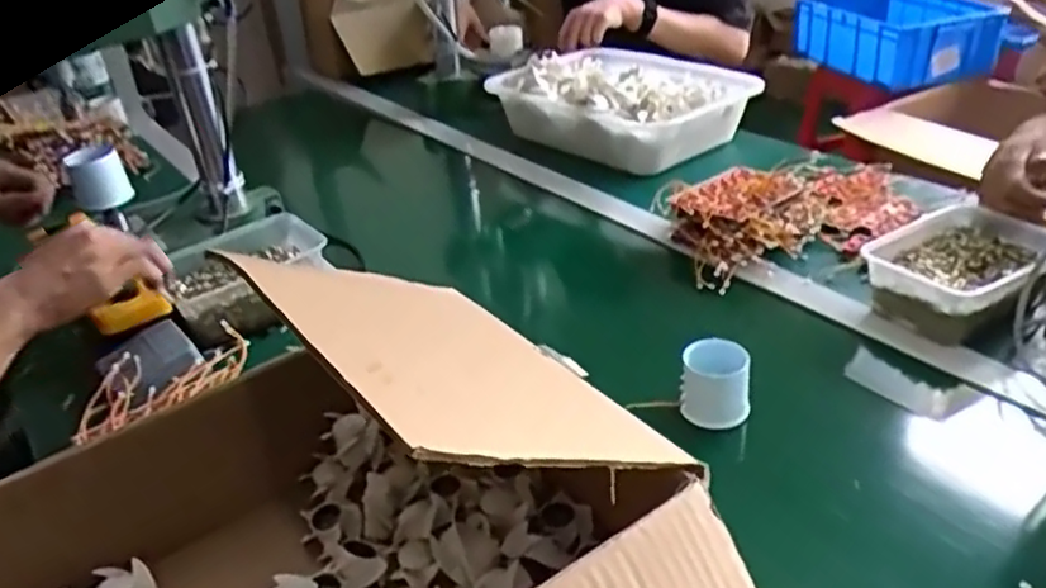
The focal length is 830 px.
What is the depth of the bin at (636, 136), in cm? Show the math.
Opposite edges: (483, 84), (737, 131)
Real size ≈ 38.6 cm
Size in pixels = sqrt((737 - 483)^2 + (131 - 84)^2) = 258 px
Distance = focal length * real size / size in pixels = 830 * 38.6 / 258 = 124.2 cm
